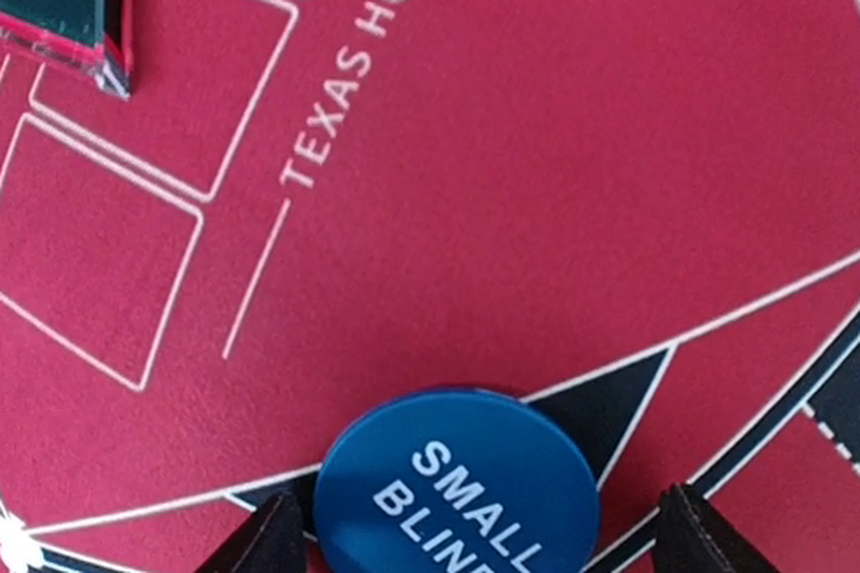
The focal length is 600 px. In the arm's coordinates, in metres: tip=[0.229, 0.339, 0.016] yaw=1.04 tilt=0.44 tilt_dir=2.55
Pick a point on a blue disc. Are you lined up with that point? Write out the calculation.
Blue disc: at (460, 507)
Spot straight below the gripper: (481, 524)
Error right in the image ≈ -0.004 m
Error up in the image ≈ 0.005 m
Image right, in the arm's axes = (cos(yaw), sin(yaw)) = (cos(1.04), sin(1.04)) = (0.506, 0.862)
Image up, in the arm's axes = (-sin(yaw), cos(yaw)) = (-0.862, 0.506)
Move = error right × image right + error up × image up = -0.004 × (0.506, 0.862) + 0.005 × (-0.862, 0.506) = (-0.006, -0.001) m
Target = tip + move = (0.229, 0.339) + (-0.006, -0.001) = (0.223, 0.338) m
Length of the move = √((-0.006)² + (-0.001)²) = 0.006 m
Lined up (within 0.02 m)? 0.006 < 0.02, so yes
